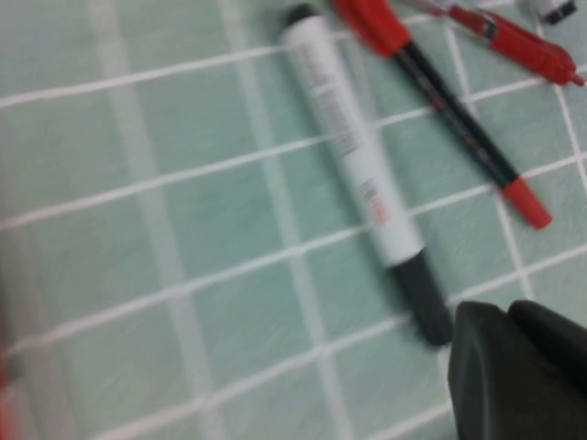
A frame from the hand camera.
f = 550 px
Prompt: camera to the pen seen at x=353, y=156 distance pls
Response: 21.2 centimetres from the camera.

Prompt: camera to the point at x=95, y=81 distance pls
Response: 20.1 centimetres from the camera.

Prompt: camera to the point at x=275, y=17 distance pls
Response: 22.3 centimetres from the camera.

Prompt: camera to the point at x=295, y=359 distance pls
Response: 20.5 centimetres from the camera.

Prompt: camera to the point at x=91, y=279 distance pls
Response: 19.0 centimetres from the camera.

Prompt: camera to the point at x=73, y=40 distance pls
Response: 20.2 centimetres from the camera.

